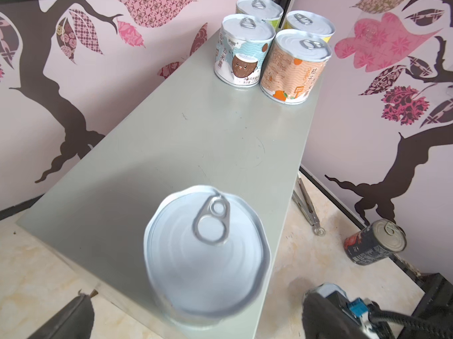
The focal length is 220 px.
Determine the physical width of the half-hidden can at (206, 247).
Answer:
roughly 7.2 centimetres
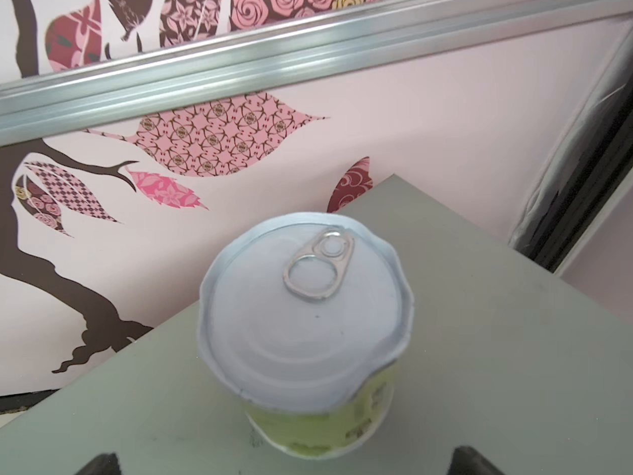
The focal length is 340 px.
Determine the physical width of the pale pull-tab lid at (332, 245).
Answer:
roughly 2.0 centimetres
